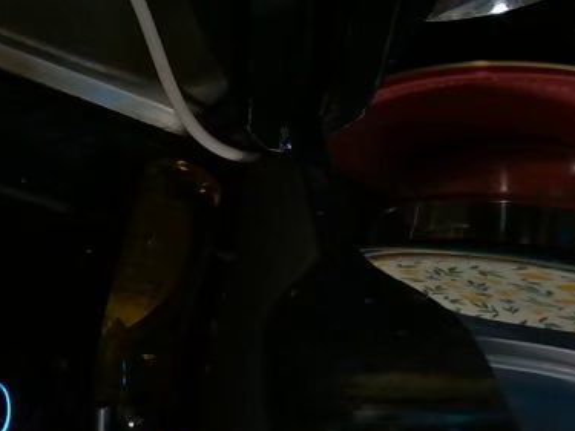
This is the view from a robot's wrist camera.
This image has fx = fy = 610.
Question: At what distance from the camera does the spot at pixel (572, 112) appear?
Answer: 0.311 m

Question: What's the depth to the spot at pixel (169, 46)?
Answer: 0.461 m

Question: camera to the spot at pixel (132, 89) distance pls
Answer: 0.467 m

